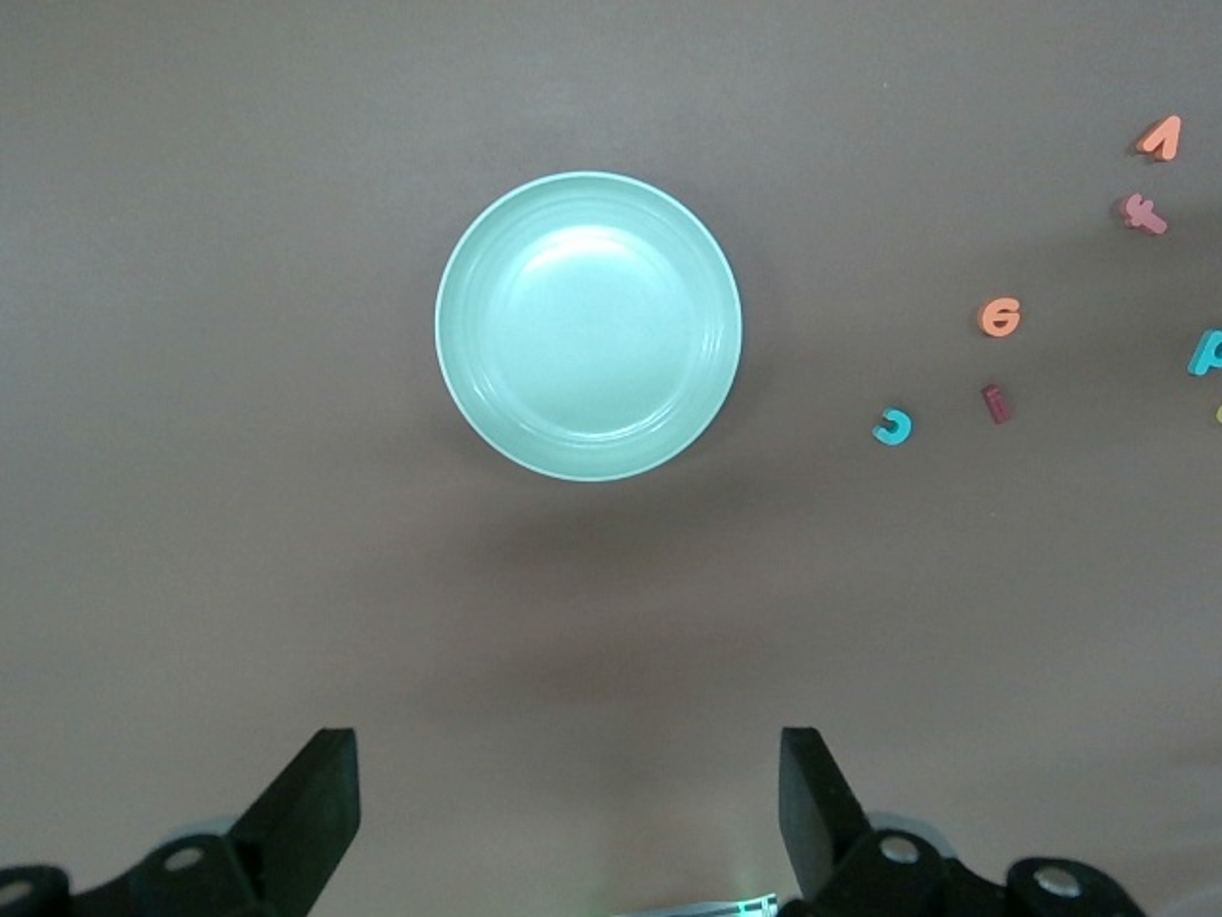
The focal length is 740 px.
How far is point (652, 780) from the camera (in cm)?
60.5
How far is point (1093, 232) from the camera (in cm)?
48.6
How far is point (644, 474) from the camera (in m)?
0.530
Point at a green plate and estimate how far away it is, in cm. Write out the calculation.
Position in the image: (592, 316)
Opposite edges: (588, 172), (588, 480)
Size in the image = 480 - 172 = 308 px
Actual size ~ 19.6 cm
Distance = focal length * actual size / size in the image = 740 * 19.6 / 308 = 47.1 cm
